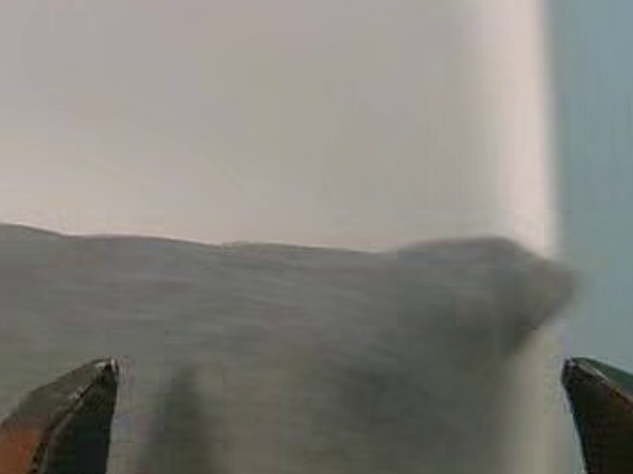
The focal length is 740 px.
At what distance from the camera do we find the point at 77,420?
0.090 meters

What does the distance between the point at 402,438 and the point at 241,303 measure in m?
0.037

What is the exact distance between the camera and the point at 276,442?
121 millimetres

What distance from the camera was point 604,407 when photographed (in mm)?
82

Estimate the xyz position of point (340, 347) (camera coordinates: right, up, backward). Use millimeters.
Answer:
(4, -19, -129)

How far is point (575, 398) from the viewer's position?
88 mm

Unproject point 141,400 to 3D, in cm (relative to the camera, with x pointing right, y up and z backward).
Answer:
(-3.0, -2.8, -12.3)

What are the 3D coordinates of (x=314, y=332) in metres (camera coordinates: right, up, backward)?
(0.000, -0.017, -0.129)

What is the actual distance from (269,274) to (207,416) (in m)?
0.032

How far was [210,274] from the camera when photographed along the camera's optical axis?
0.141 metres

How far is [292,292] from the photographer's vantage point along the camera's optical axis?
137 millimetres

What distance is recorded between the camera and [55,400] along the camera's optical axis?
0.092m

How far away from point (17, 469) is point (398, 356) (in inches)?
2.90

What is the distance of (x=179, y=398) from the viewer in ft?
0.404

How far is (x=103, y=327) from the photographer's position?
13.5cm

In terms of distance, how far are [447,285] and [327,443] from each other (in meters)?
0.046
